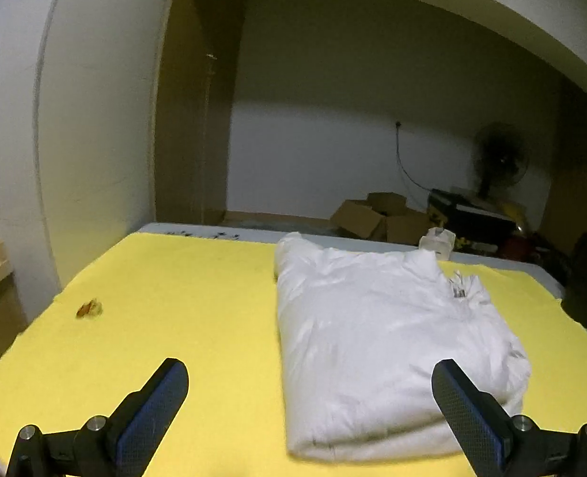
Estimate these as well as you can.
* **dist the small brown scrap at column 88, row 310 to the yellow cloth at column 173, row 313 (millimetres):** 184
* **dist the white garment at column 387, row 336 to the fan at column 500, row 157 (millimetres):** 1820
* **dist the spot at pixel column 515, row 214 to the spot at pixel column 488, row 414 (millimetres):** 2098
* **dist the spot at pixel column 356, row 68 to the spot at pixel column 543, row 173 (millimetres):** 1729
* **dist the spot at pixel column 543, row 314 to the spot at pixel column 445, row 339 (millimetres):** 510
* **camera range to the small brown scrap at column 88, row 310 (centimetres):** 44.8
